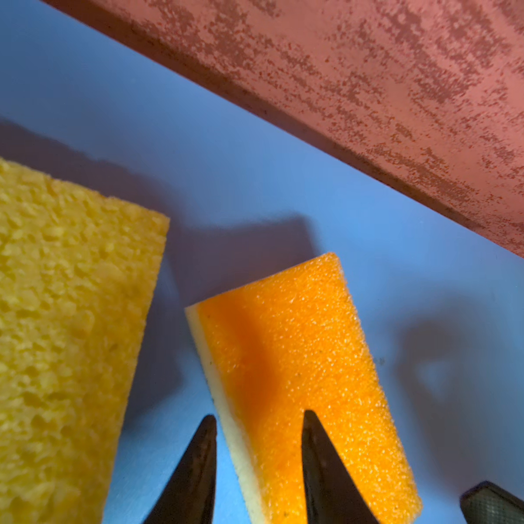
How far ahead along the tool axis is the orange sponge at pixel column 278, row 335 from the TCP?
0.025 meters
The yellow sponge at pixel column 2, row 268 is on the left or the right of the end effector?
Left
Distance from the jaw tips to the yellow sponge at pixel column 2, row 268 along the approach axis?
0.007 meters
